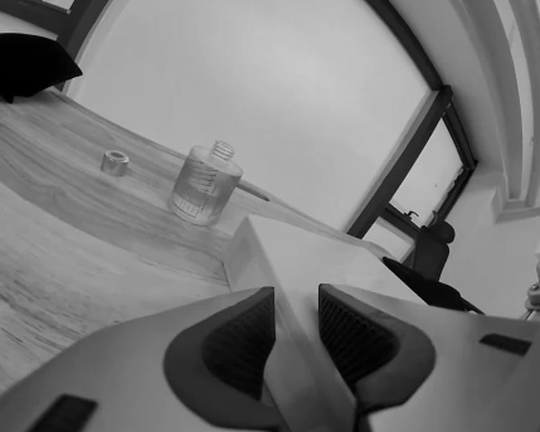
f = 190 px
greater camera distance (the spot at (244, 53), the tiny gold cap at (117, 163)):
the spot at (244, 53)
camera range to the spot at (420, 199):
44.0 inches
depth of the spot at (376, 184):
39.0 inches
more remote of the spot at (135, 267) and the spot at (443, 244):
the spot at (443, 244)
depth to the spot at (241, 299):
3.6 inches
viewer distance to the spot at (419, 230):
40.4 inches
